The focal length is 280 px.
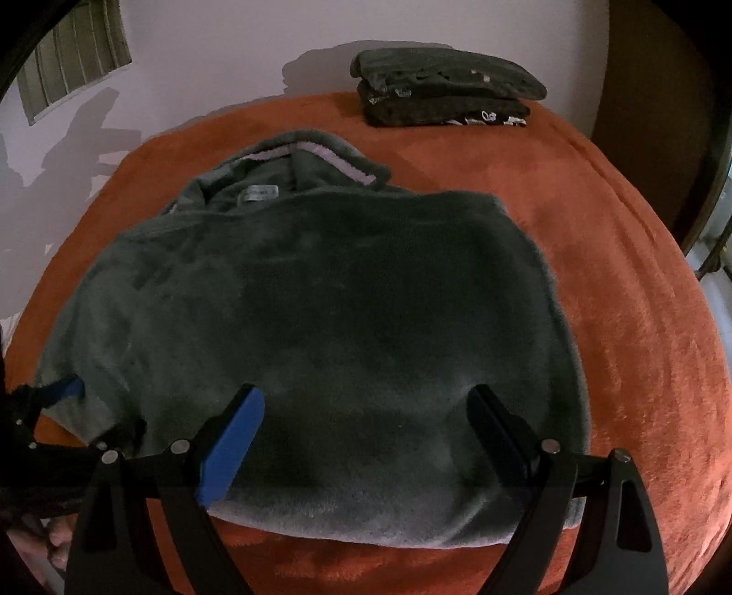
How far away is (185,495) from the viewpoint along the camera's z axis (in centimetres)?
4.9

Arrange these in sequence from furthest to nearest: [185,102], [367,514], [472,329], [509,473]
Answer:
[185,102], [472,329], [367,514], [509,473]

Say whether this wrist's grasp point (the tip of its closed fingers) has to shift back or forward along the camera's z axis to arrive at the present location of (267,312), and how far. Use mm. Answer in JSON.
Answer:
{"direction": "forward", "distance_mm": 52}

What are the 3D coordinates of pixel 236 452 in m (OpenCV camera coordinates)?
(-0.043, 0.049, 0.080)

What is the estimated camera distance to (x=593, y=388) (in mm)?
167

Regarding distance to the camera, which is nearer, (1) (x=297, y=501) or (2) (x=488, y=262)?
(1) (x=297, y=501)

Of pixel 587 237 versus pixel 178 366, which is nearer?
pixel 178 366

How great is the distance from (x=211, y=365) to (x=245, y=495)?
0.281 ft

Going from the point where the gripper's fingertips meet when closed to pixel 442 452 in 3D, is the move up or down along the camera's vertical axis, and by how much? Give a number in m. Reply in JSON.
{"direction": "down", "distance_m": 0.036}

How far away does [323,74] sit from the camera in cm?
72.6

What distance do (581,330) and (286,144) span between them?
1.425 ft

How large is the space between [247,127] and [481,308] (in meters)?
0.662

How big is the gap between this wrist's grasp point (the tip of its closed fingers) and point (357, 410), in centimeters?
2.0

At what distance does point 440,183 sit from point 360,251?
18.9 cm

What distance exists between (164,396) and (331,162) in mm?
290

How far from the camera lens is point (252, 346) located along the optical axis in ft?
0.552

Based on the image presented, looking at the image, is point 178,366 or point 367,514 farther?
point 178,366

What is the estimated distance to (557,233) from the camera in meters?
0.260

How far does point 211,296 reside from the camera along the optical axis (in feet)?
0.634

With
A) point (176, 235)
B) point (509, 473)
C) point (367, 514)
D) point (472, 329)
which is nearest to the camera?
point (509, 473)

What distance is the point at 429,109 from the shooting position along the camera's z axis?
416 mm

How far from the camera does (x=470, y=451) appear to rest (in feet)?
0.413

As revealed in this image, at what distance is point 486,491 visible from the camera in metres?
0.112

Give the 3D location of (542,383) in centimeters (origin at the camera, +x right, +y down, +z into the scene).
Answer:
(10.1, 4.1, 13.2)

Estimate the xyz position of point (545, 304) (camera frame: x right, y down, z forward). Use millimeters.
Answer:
(115, -4, 153)

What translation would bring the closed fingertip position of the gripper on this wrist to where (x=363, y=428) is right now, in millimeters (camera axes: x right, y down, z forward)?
(-1, 24, 6)

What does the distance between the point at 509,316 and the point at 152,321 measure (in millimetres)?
262
